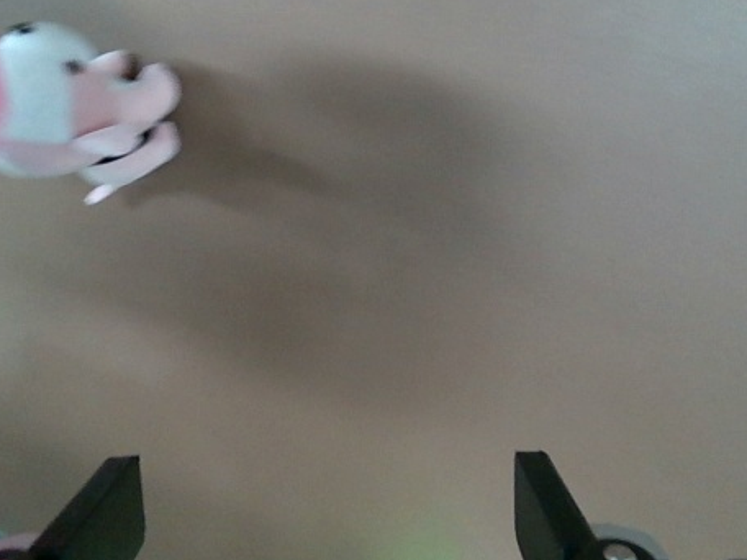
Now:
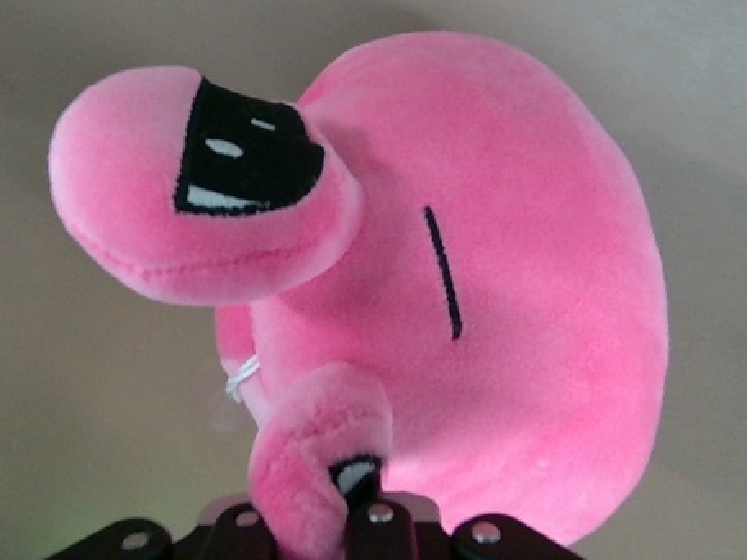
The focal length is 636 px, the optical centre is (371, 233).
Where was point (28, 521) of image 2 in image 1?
[338, 559]
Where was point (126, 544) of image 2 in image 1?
on the gripper
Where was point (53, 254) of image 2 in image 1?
[361, 308]
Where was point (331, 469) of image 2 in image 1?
moved
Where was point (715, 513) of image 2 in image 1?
out of view
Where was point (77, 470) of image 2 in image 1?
[388, 501]
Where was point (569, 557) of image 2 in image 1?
on the gripper
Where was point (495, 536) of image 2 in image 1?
on the gripper
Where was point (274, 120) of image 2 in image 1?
moved
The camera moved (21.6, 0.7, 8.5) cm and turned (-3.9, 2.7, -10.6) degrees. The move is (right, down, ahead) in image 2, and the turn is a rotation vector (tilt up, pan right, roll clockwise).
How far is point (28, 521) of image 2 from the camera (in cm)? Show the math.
In image 1: (338, 559)
Lens distortion: small
Without the rotation = (338, 559) rotated by (3.9, -2.7, 10.6) degrees = (255, 494)
Parallax in x = 255 − 28 = 227 px
Pixels from centre = 255 − 371 = -116 px
Depth = (focal length × move right − pixels from centre × move ahead) ÷ parallax = (636 × 21.6 − (-116) × 8.5) ÷ 227 = (13737.6 − (-986)) ÷ 227 = 14723.6 ÷ 227 = 64.9 cm
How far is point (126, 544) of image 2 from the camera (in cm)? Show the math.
In image 1: it moves with the camera, so can't triangulate
Depth ≈ 10.7 cm
